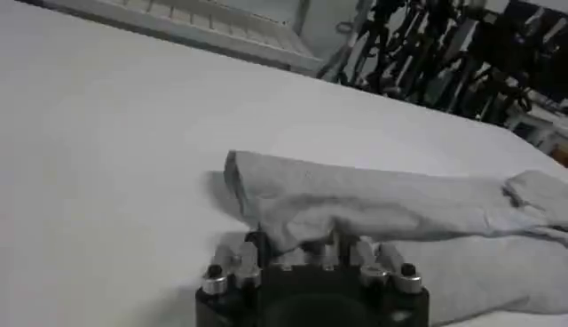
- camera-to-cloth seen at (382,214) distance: 28.1 cm
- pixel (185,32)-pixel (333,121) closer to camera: pixel (333,121)
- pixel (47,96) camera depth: 27.9 cm
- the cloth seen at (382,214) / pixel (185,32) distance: 78.2 cm
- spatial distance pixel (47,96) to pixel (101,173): 12.4 cm
